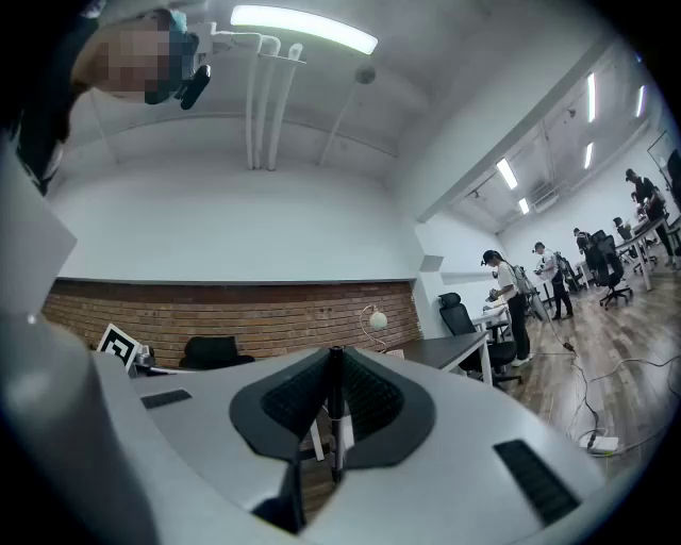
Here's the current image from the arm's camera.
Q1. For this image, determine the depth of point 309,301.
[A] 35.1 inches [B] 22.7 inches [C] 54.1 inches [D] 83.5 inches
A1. C

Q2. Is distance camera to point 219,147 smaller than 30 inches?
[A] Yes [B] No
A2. B

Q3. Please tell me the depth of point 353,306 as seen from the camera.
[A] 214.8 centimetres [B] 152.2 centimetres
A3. B

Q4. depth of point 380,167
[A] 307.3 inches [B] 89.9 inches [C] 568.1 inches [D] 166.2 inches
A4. B

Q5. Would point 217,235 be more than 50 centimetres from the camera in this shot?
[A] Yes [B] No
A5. A

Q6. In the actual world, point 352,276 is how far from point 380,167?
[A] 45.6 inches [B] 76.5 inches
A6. B

